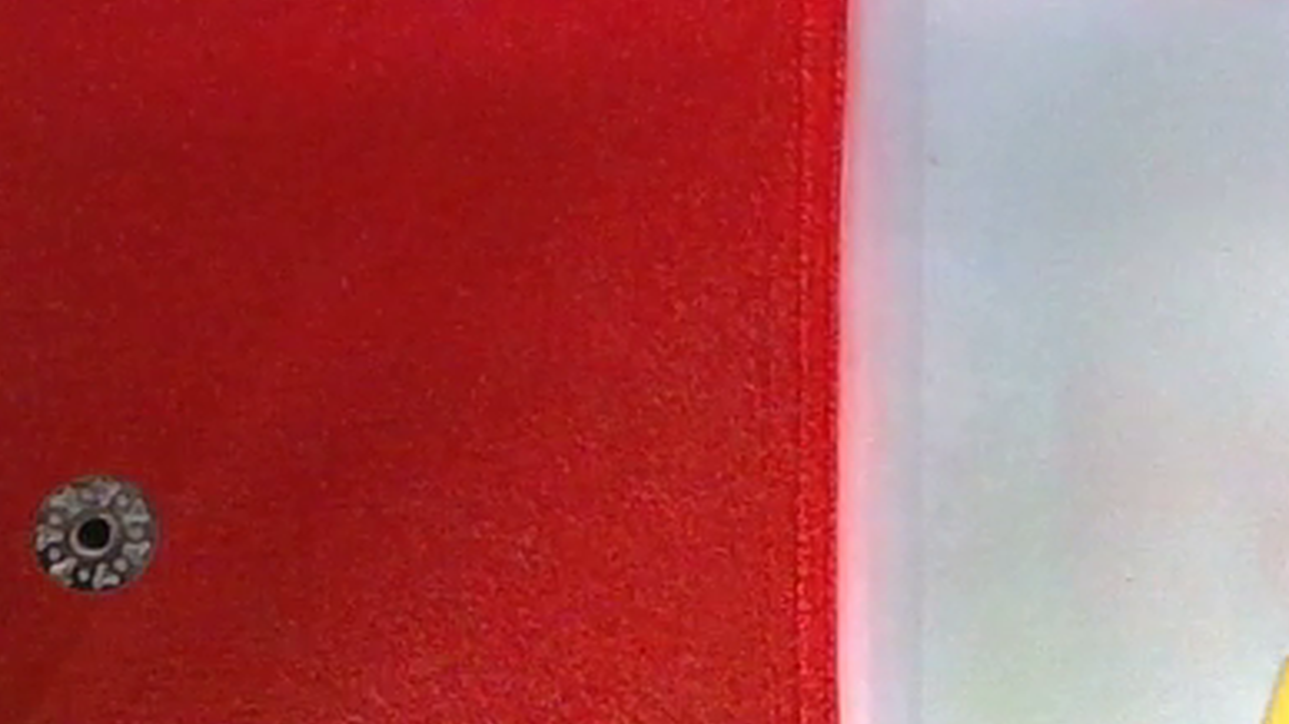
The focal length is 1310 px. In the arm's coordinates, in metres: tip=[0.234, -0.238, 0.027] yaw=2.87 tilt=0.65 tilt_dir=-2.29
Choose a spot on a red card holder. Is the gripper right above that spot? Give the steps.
Red card holder: at (363, 171)
Going straight down, the gripper lands at: (556, 596)
Gap right in the picture ≈ -0.017 m
Gap up in the picture ≈ 0.035 m
Picture right, in the arm's axes = (cos(yaw), sin(yaw)) = (cos(2.87), sin(2.87)) = (-0.963, 0.268)
Picture up, in the arm's axes = (-sin(yaw), cos(yaw)) = (-0.268, -0.963)
Move = gap right × picture right + gap up × picture up = -0.017 × (-0.963, 0.268) + 0.035 × (-0.268, -0.963) = (0.007, -0.038) m
Goal = tip + move = (0.234, -0.238) + (0.007, -0.038) = (0.241, -0.276) m
Length of the move = √(0.007² + (-0.038)²) = 0.039 m
Lined up (within 0.02 m)? 0.039 ≥ 0.02, so no
